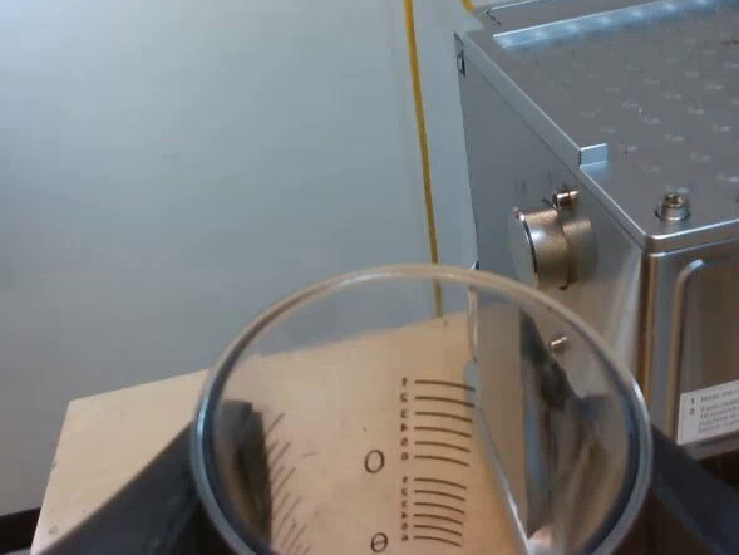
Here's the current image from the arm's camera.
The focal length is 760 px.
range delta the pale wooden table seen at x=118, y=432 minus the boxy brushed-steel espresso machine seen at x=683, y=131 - 40.1 centimetres
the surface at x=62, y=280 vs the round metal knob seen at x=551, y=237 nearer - The round metal knob seen at x=551, y=237
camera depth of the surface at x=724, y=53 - 32.8 centimetres
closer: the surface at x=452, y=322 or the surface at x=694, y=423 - The surface at x=452, y=322
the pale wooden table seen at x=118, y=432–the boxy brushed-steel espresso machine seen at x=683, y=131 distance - 55.2 centimetres
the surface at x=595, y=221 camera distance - 26.2 centimetres
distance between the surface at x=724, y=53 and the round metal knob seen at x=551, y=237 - 12.0 centimetres
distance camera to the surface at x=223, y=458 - 9.7 centimetres
